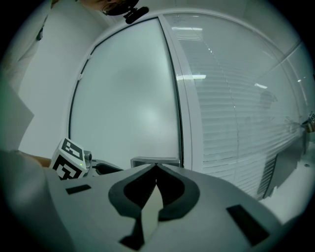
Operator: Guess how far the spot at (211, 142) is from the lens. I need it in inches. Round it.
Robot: 8 inches
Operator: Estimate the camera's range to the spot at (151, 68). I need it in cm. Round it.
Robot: 27 centimetres
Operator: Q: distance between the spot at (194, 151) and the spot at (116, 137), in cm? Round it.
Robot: 30 centimetres
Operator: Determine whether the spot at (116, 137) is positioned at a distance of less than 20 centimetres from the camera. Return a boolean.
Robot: false
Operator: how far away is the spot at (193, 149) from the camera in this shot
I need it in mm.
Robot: 194 millimetres
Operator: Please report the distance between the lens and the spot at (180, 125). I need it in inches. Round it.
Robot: 9 inches
